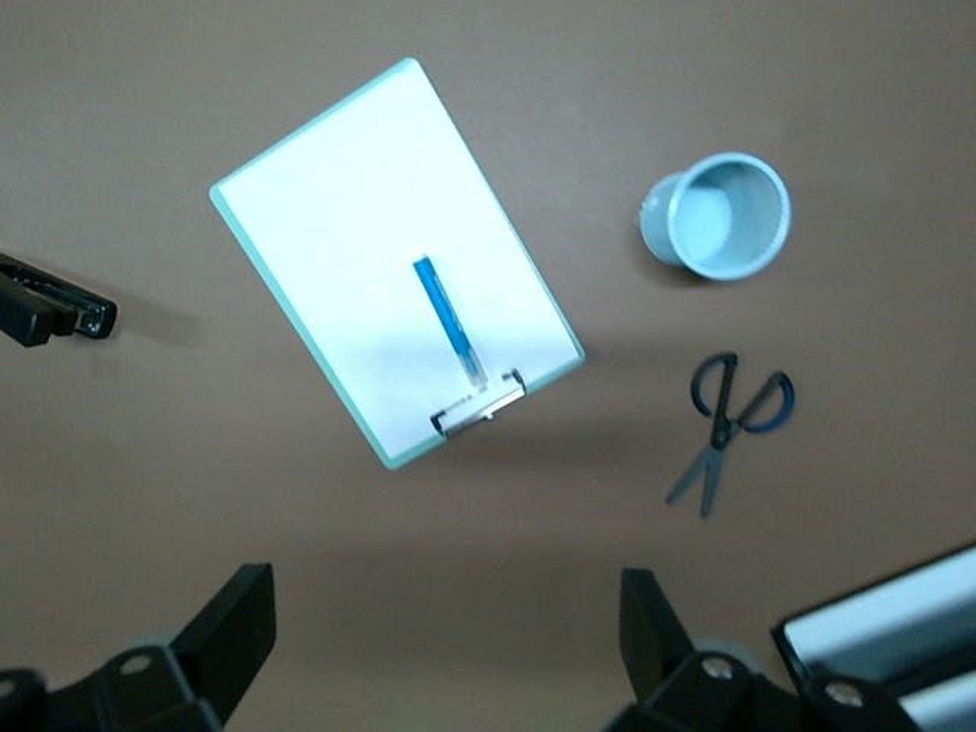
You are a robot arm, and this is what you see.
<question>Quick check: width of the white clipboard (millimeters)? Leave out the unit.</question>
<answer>220</answer>
